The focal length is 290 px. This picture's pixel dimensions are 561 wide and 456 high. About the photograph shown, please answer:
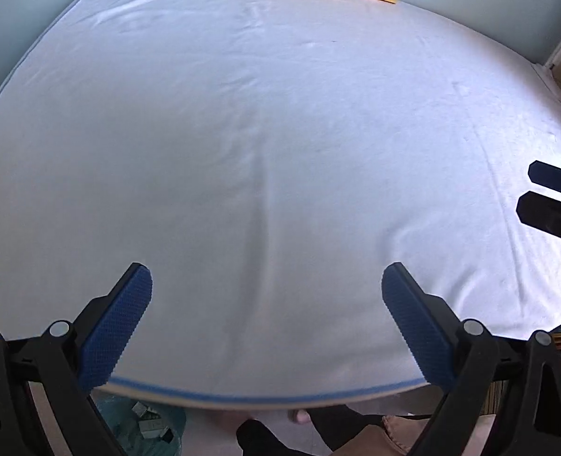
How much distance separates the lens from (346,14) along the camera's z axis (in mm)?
372

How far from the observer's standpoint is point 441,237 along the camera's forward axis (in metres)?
0.240

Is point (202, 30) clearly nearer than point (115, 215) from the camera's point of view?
No

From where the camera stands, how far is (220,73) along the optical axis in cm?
27.6

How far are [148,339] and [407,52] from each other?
47.9 cm

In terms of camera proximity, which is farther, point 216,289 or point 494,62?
point 494,62

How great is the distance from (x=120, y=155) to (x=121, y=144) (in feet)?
0.042

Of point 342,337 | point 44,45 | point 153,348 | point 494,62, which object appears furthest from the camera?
point 494,62

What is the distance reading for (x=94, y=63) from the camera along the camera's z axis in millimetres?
260

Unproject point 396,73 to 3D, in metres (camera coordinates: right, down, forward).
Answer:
(0.158, -0.200, 0.324)

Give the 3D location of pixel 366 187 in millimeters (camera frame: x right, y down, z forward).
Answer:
(77, -34, 247)

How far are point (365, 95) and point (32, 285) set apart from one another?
1.243ft

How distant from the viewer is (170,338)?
0.583ft

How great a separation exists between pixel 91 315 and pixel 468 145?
1.273 feet

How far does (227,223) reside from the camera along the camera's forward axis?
0.216m

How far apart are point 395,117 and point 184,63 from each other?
0.247m

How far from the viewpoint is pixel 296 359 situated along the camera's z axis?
0.187 metres

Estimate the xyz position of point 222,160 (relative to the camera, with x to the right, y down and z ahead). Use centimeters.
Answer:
(-4.9, -5.6, 23.5)

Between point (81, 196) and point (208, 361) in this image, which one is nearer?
point (208, 361)

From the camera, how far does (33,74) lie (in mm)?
242

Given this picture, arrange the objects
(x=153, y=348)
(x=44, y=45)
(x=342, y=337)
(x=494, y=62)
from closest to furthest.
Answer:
(x=153, y=348) < (x=342, y=337) < (x=44, y=45) < (x=494, y=62)

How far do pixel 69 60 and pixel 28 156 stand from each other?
0.160m

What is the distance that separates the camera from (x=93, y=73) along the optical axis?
0.254m
